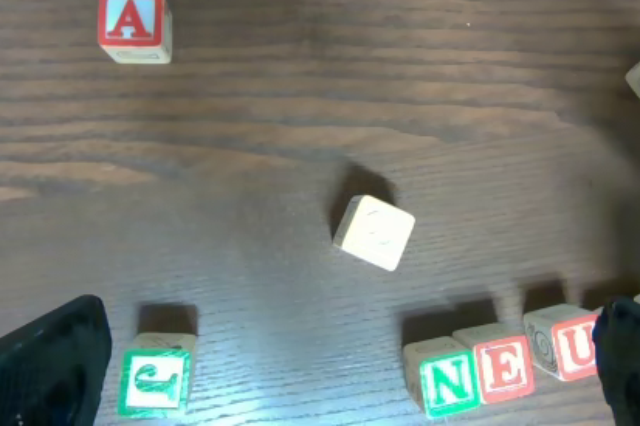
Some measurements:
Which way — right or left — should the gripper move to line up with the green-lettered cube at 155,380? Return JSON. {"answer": "left"}
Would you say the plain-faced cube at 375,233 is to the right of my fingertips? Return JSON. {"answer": true}
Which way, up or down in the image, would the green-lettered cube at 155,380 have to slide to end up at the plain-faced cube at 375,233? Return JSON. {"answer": "up"}
